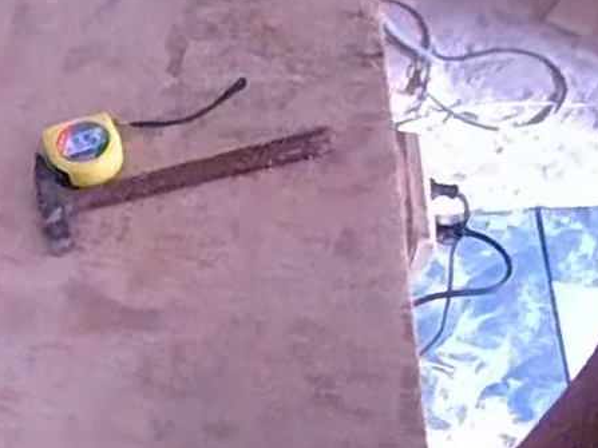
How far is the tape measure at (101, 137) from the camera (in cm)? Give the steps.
Opposite edges: (39, 139), (244, 88)
Real span across the view ≈ 19.9 cm
Apparent span = sqrt((244 - 39)^2 + (139 - 88)^2) = 211 px
Focal length ≈ 880 px
Distance from the camera = focal length * real span / apparent span = 880 * 19.9 / 211 = 83.0 cm
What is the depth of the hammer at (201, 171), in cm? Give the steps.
Opposite edges: (34, 173), (329, 145)
Real span across the view ≈ 27.5 cm
Apparent span = sqrt((329 - 34)^2 + (173 - 145)^2) = 296 px
Distance from the camera = focal length * real span / apparent span = 880 * 27.5 / 296 = 81.8 cm
